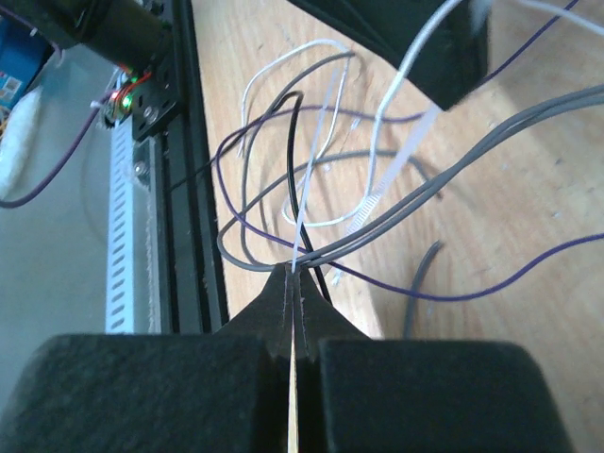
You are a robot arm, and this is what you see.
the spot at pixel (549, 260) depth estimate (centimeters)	13.7
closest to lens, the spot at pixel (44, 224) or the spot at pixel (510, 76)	spot at pixel (510, 76)
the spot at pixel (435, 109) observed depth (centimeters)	18.2
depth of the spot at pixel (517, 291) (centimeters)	14.1
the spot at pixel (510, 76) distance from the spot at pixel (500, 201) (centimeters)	5.9
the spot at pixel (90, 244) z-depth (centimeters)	35.6
